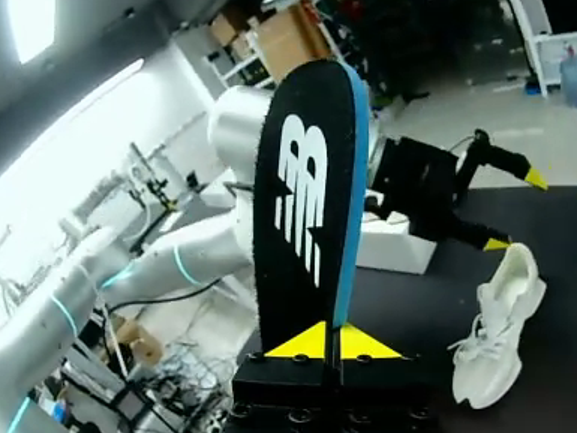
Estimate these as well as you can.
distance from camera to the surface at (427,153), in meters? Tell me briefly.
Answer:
The surface at (427,153) has a depth from the camera of 0.290 meters.
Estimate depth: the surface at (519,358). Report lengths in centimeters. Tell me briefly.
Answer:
Measured from the camera, the surface at (519,358) is 38.6 centimeters away.
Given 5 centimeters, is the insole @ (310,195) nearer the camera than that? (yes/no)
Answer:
No.
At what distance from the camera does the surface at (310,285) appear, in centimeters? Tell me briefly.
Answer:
The range from the camera to the surface at (310,285) is 12.7 centimeters.
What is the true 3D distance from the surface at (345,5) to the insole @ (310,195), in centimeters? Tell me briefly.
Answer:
Measured point to point, the surface at (345,5) and the insole @ (310,195) are 384.9 centimeters apart.
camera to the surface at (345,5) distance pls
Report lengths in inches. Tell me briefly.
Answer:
The surface at (345,5) lies at roughly 120.1 inches from the camera.
